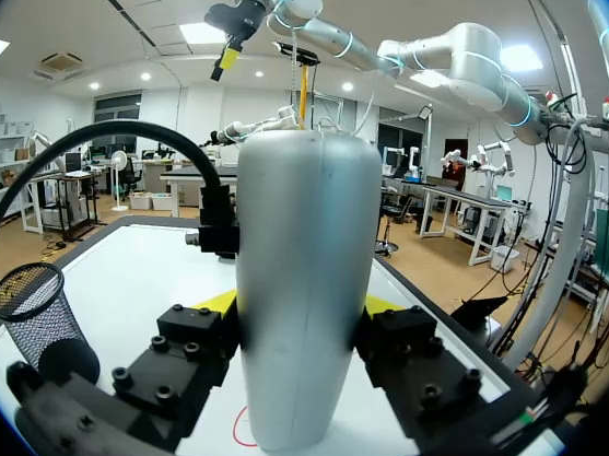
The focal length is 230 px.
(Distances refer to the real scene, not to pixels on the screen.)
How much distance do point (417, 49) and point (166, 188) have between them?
13.265ft

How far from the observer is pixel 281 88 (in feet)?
14.637

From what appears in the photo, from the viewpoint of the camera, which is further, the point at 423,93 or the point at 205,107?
the point at 205,107

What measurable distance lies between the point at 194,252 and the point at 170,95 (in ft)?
17.953

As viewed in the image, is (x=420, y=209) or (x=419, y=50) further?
(x=420, y=209)

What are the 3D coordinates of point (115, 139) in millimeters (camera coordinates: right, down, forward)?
(-4479, -1991, 3779)

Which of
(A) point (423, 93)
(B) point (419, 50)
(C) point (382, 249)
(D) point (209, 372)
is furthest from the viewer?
(A) point (423, 93)

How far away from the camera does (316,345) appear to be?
78mm

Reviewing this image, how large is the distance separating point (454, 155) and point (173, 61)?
15.816 ft

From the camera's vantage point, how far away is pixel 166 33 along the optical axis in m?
1.806

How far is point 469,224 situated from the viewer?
306.0 centimetres

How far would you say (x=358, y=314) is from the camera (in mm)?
85

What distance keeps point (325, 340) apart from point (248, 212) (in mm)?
54

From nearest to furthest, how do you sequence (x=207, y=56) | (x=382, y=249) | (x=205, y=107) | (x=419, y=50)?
(x=419, y=50), (x=382, y=249), (x=207, y=56), (x=205, y=107)

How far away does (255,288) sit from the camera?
0.077 m

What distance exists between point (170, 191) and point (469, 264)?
4.589 meters

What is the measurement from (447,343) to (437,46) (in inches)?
22.75

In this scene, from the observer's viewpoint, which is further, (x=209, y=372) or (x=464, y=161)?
(x=464, y=161)

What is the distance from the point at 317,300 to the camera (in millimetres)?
74

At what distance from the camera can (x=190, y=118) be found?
4.167m

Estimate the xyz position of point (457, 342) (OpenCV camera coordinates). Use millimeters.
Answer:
(189, 147, 214)

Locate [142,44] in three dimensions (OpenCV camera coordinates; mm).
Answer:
(-2350, -2594, 1873)

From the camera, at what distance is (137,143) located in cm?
398.2
